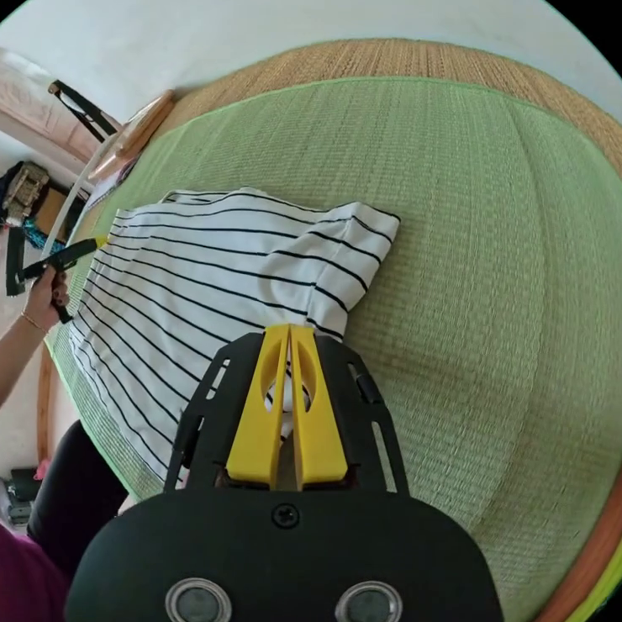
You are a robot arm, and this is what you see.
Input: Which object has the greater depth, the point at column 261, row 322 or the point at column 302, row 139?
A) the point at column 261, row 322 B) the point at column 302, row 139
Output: B
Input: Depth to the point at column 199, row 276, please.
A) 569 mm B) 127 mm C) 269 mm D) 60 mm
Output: C
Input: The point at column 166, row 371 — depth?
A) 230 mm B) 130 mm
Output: A
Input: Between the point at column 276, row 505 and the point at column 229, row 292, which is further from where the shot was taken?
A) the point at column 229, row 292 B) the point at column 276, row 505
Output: A
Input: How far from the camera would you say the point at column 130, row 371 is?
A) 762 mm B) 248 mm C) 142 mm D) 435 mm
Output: B
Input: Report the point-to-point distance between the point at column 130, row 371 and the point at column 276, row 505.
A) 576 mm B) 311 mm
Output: B
